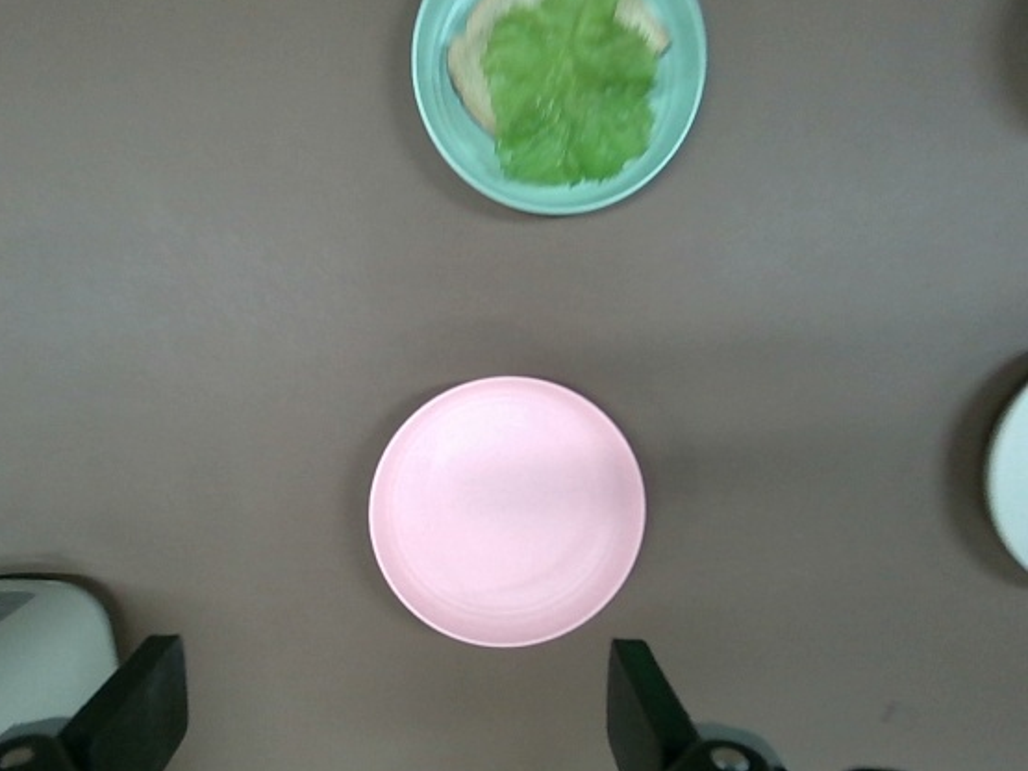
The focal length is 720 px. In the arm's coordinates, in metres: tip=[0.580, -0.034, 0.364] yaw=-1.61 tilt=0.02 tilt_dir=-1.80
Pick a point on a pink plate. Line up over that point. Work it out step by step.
Pink plate: pixel (510, 512)
Going straight down, the gripper lands at: (416, 450)
Offset right in the picture ~ 0.068 m
Offset up in the picture ~ -0.049 m
Picture right, in the arm's axes = (cos(yaw), sin(yaw)) = (cos(-1.61), sin(-1.61)) = (-0.039, -0.999)
Picture up, in the arm's axes = (-sin(yaw), cos(yaw)) = (0.999, -0.039)
Move = offset right * picture right + offset up * picture up = 0.068 * (-0.039, -0.999) + (-0.049) * (0.999, -0.039) = (-0.052, -0.066) m
New position = tip + move = (0.580, -0.034) + (-0.052, -0.066) = (0.528, -0.100) m
Length of the move = sqrt((-0.052)**2 + (-0.066)**2) = 0.084 m
Lined up before moving (within 0.02 m)? 0.084 >= 0.02, so no
